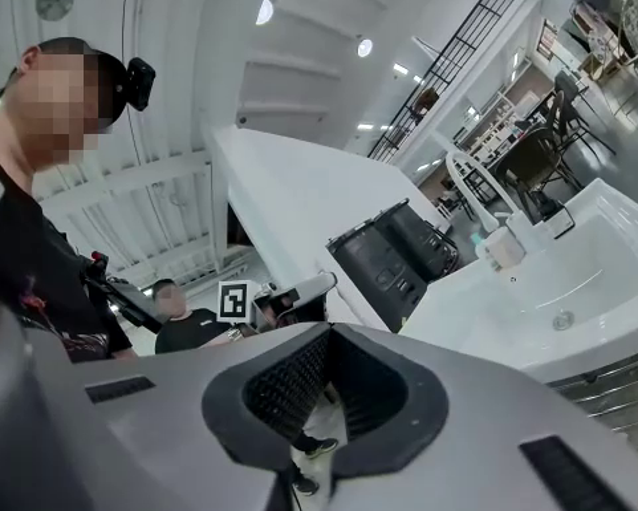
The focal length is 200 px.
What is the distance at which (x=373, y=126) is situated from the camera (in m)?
6.59

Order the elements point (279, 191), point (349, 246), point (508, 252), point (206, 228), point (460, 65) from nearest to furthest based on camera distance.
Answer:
point (508, 252), point (279, 191), point (349, 246), point (206, 228), point (460, 65)

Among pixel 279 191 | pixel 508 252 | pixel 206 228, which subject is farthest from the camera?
pixel 206 228

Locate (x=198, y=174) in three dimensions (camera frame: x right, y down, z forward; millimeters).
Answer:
(-1401, -881, 2006)

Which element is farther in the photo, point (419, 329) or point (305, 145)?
point (305, 145)

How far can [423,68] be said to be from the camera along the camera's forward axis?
4823 millimetres

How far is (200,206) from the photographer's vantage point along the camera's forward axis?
2.48 m

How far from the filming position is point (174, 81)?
39.68 inches

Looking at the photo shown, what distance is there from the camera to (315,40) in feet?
12.26

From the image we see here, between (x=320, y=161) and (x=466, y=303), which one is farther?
(x=320, y=161)

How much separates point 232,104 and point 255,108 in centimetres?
488.4

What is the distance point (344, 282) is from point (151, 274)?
320.2 cm

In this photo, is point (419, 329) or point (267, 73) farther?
point (267, 73)

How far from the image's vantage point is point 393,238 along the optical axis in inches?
81.99

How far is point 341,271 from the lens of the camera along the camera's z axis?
1242mm

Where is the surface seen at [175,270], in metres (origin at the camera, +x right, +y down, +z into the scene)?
(-2.600, 0.333, 3.304)

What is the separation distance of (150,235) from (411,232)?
3.26 metres

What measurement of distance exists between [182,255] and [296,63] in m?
5.82

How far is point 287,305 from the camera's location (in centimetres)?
31.1

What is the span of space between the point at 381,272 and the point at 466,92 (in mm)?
6120

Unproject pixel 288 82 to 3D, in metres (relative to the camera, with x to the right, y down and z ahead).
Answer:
(-1.034, -5.211, 4.787)

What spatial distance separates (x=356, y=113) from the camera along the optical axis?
6.01 meters

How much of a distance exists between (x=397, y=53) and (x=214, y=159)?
280.68 inches
